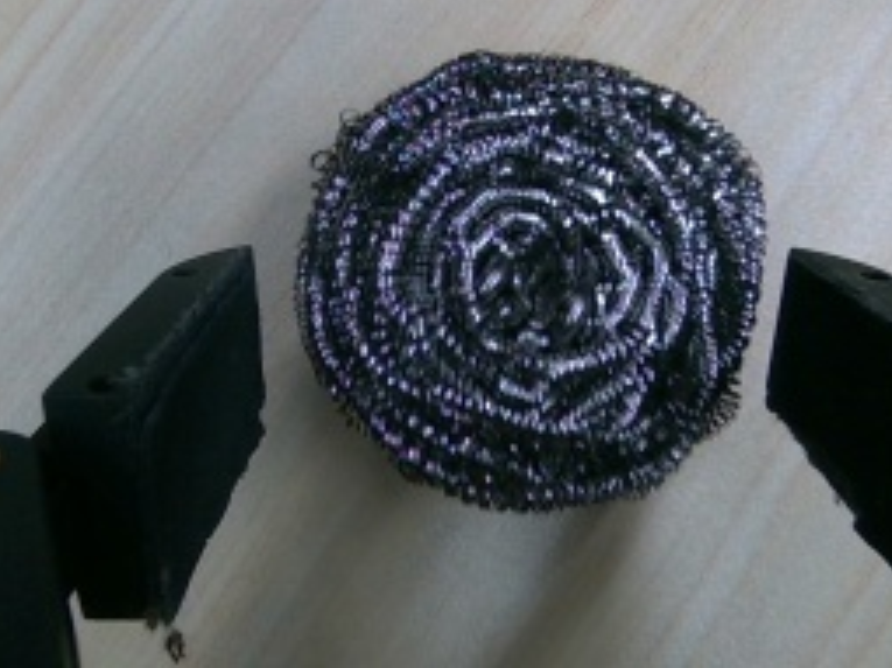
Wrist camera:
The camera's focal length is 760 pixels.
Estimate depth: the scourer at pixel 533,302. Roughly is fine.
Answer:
The camera is 0.08m from the scourer at pixel 533,302.
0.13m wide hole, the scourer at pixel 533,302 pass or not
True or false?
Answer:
True.
